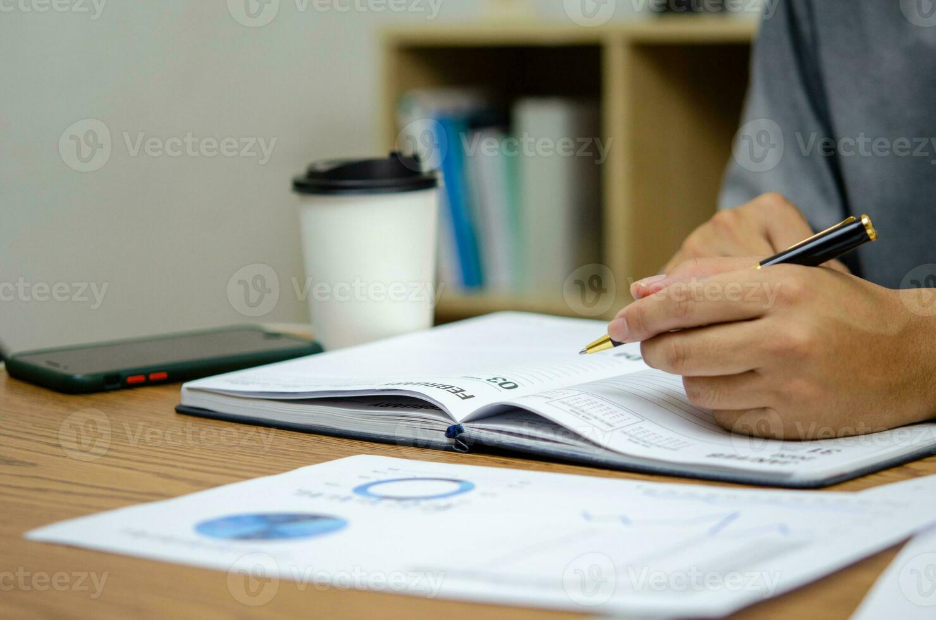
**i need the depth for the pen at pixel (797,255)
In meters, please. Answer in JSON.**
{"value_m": 0.578}

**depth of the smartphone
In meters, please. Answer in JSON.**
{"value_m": 0.706}

